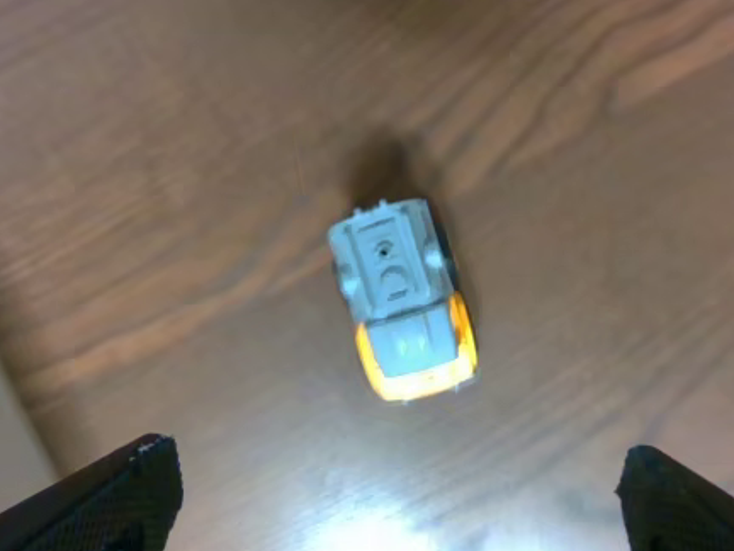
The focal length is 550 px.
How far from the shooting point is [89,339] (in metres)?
0.34

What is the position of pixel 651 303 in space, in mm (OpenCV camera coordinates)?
(164, 16, 307)

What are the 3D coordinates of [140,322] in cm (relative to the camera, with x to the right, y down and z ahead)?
(-13.5, 2.8, 33.5)

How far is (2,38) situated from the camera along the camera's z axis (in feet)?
1.11

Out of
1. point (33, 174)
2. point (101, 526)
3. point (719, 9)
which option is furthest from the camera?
point (33, 174)

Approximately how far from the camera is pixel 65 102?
337mm

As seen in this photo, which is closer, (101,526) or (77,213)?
(101,526)

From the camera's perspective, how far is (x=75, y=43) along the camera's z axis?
0.34m

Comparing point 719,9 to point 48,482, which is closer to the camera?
point 719,9

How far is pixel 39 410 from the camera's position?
34.2 centimetres

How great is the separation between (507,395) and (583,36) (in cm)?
21.0

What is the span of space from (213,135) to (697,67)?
281 mm

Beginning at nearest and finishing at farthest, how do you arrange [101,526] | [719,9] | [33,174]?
[101,526]
[719,9]
[33,174]

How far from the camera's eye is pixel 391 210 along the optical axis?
25.2cm

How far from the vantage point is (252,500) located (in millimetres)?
331

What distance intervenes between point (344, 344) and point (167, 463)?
0.23 m

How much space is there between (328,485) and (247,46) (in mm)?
262

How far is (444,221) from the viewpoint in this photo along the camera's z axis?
0.32 m

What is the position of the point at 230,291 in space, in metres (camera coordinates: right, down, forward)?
(-0.080, 0.010, 0.330)

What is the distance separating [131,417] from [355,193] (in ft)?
0.62

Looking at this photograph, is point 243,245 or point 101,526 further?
point 243,245

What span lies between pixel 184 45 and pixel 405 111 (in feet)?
0.45

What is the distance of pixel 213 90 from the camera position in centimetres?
32.9
